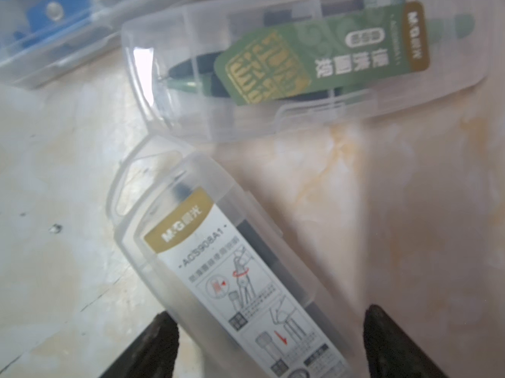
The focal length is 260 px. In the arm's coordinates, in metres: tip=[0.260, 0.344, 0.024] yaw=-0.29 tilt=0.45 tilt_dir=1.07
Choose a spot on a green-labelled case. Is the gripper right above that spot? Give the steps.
Green-labelled case: pixel (309, 57)
Where the gripper would land: (273, 325)
Gap right in the image: about 0.012 m
Gap up in the image: about 0.090 m
Image right, in the arm's axes = (cos(yaw), sin(yaw)) = (cos(-0.29), sin(-0.29)) = (0.958, -0.286)
Image up, in the arm's axes = (-sin(yaw), cos(yaw)) = (0.286, 0.958)
Move = gap right * image right + gap up * image up = 0.012 * (0.958, -0.286) + 0.090 * (0.286, 0.958) = (0.037, 0.083) m
Goal = tip + move = (0.260, 0.344) + (0.037, 0.083) = (0.297, 0.427) m
Length of the move = sqrt(0.037^2 + 0.083^2) = 0.091 m
Lined up (within 0.02 m)? 0.091 >= 0.02, so no
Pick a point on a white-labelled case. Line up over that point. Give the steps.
White-labelled case: pixel (230, 275)
Where the gripper would land: (273, 325)
Gap right in the image: about -0.015 m
Gap up in the image: about 0.022 m
Image right, in the arm's axes = (cos(yaw), sin(yaw)) = (cos(-0.29), sin(-0.29)) = (0.958, -0.286)
Image up, in the arm's axes = (-sin(yaw), cos(yaw)) = (0.286, 0.958)
Move = gap right * image right + gap up * image up = -0.015 * (0.958, -0.286) + 0.022 * (0.286, 0.958) = (-0.008, 0.025) m
Goal = tip + move = (0.260, 0.344) + (-0.008, 0.025) = (0.252, 0.369) m
Length of the move = sqrt((-0.008)^2 + 0.025^2) = 0.026 m
Lined up before moving (within 0.02 m)? 0.026 >= 0.02, so no
